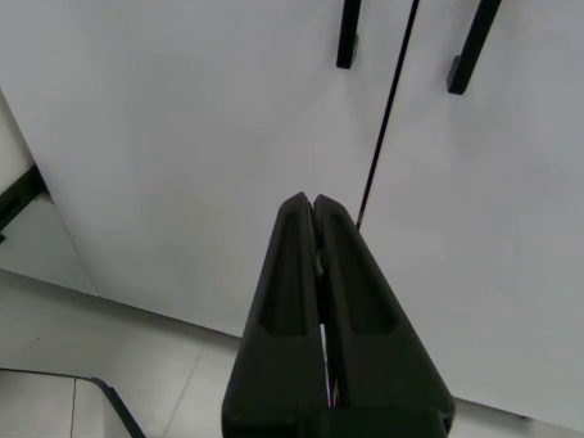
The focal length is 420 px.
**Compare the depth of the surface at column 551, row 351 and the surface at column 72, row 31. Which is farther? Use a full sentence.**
As for the surface at column 551, row 351 and the surface at column 72, row 31, the farther away is the surface at column 551, row 351.

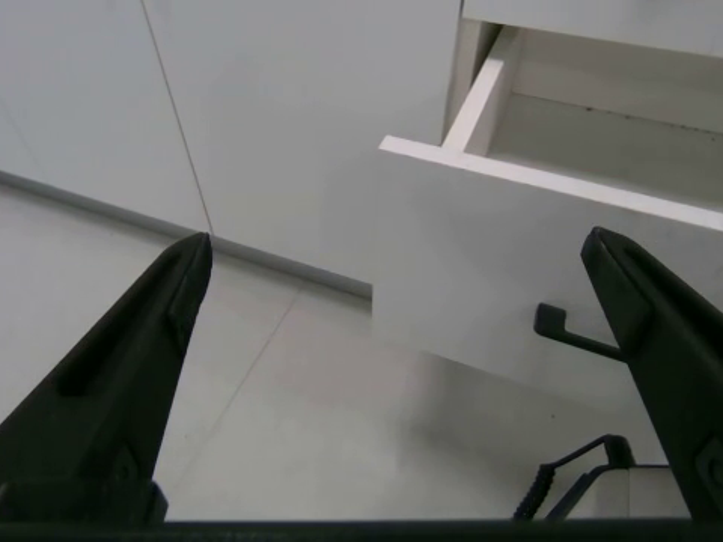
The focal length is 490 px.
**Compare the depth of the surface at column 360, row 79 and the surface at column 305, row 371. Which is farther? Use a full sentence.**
As for the surface at column 360, row 79 and the surface at column 305, row 371, the farther away is the surface at column 305, row 371.

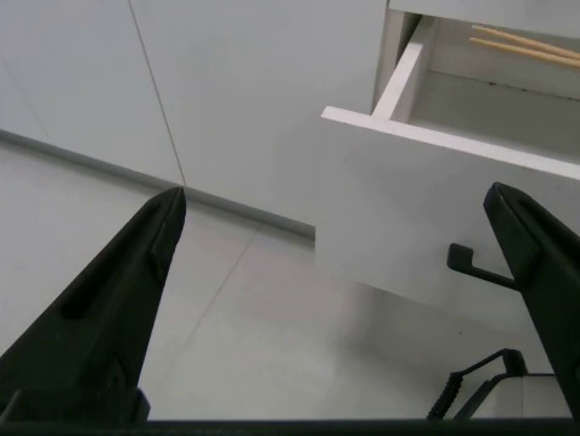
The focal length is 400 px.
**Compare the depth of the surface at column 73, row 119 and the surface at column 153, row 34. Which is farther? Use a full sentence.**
As for the surface at column 73, row 119 and the surface at column 153, row 34, the farther away is the surface at column 73, row 119.

